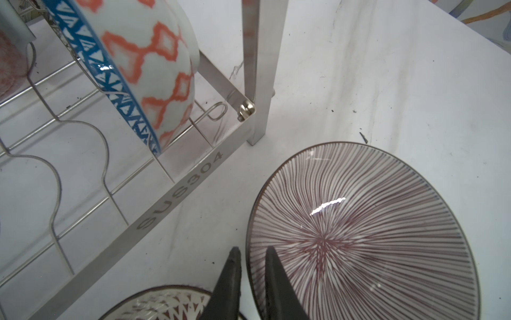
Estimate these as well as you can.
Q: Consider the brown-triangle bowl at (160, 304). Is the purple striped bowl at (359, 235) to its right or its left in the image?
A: right
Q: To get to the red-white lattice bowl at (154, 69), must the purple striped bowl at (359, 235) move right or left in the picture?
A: left
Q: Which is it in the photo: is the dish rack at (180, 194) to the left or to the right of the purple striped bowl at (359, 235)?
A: left
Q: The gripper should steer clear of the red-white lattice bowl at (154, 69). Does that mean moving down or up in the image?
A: down
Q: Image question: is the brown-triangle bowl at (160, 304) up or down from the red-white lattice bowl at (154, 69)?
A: down
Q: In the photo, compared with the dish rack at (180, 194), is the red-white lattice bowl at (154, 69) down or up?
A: up
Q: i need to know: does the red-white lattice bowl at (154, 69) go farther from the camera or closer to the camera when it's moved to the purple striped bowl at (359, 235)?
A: farther
